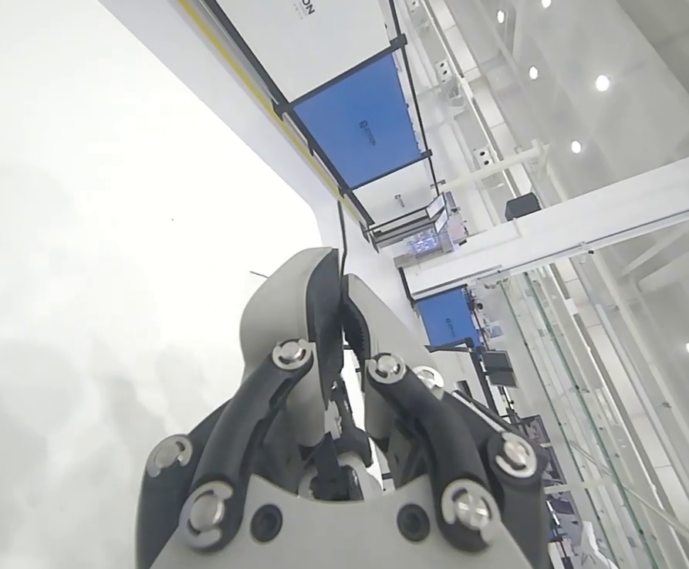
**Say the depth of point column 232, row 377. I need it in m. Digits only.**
0.35

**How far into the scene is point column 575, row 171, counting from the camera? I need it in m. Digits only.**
4.77

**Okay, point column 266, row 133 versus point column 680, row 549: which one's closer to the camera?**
point column 266, row 133

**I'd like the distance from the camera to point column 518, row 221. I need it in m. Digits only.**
3.84

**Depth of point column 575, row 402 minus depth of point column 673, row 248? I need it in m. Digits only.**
0.83

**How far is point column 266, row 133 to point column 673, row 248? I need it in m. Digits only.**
4.76

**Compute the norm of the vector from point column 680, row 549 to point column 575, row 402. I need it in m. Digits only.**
1.97

